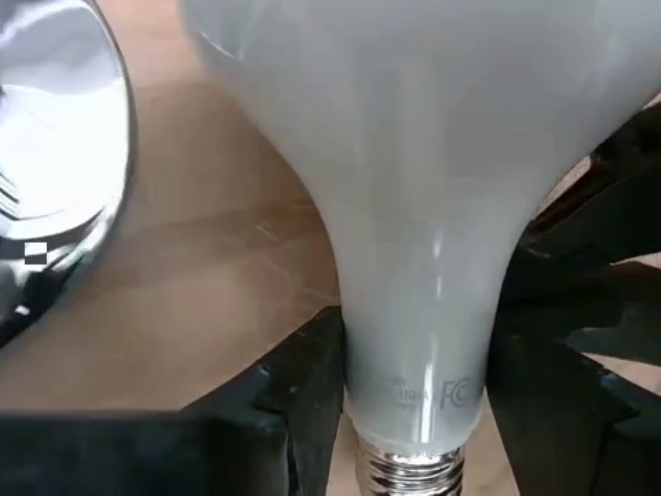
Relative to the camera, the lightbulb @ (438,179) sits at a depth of 6.6cm.
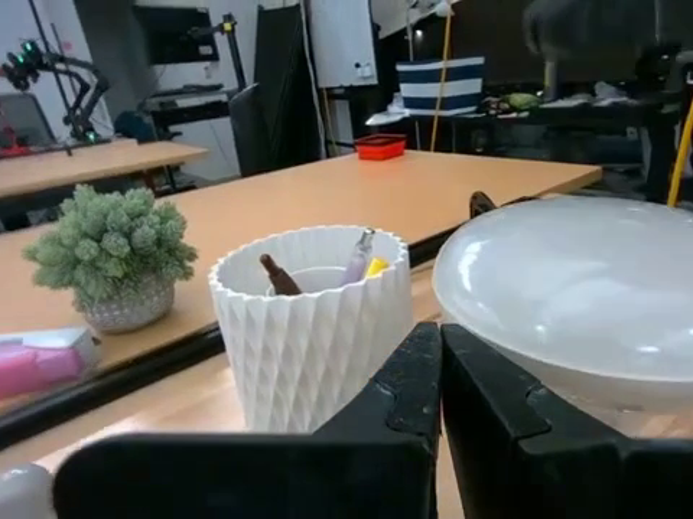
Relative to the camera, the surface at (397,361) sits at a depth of 8.2cm.
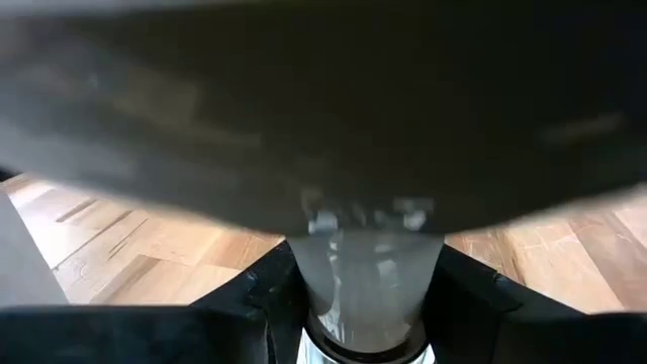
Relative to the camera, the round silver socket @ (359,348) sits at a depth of 8.2cm.
